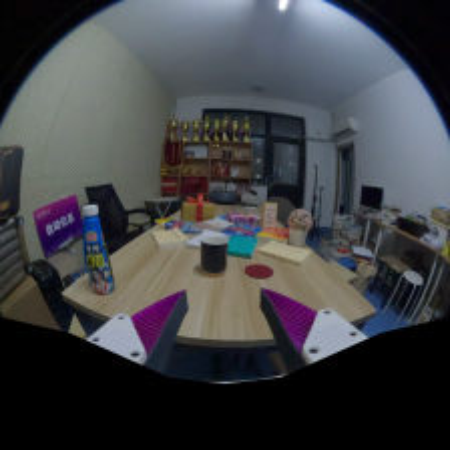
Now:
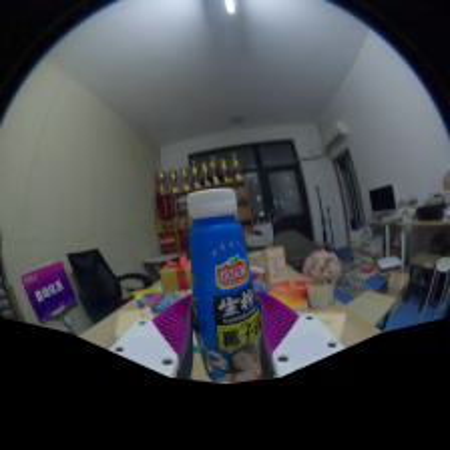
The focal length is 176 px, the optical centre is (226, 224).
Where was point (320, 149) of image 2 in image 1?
[328, 135]
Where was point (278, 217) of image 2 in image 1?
[273, 183]
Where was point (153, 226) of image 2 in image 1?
[159, 169]
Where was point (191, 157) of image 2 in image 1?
[206, 112]
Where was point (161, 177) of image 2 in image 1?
[173, 125]
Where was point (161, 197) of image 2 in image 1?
[170, 144]
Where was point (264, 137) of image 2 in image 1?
[278, 109]
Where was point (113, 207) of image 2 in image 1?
[127, 148]
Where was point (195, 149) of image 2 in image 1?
[211, 106]
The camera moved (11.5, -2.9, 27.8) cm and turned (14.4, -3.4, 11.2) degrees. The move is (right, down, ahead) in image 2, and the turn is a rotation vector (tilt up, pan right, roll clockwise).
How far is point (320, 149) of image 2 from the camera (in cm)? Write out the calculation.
Match in image 1: (328, 135)
Lens distortion: too large to triangulate
Depth by eye ≈ 323.3 cm
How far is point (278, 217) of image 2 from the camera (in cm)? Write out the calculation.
Match in image 1: (273, 183)
Lens distortion: small
Without the rotation = (273, 183) rotated by (-14.4, 3.4, -11.2) degrees = (278, 218)
Parallax in y = 218 - 217 = 1 px, too small to triangulate
Depth by eye ≈ 337.8 cm
